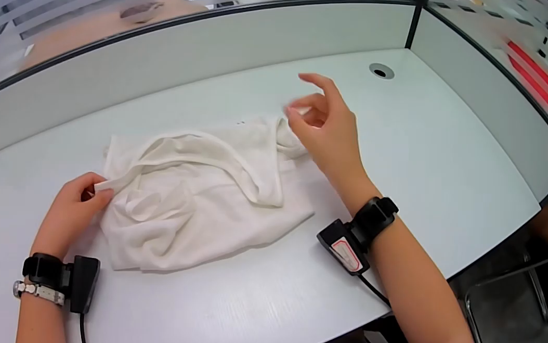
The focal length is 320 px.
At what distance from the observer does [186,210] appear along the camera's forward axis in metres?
0.399

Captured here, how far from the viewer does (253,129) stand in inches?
19.36

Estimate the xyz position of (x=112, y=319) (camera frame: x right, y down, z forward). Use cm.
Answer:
(-18.5, 17.3, 31.0)

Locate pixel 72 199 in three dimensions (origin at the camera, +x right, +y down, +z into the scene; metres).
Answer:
(-0.246, 0.030, 0.336)

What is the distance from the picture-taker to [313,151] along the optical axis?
385mm

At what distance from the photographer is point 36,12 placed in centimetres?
34.8

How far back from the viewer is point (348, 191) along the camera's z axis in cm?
36.7

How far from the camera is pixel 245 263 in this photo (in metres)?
0.376

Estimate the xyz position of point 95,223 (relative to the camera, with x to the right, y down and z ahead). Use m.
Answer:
(-0.242, 0.067, 0.384)

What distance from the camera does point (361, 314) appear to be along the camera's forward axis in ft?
1.121

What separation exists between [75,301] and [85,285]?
2.4cm

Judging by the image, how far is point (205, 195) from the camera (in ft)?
1.394

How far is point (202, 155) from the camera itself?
17.92 inches
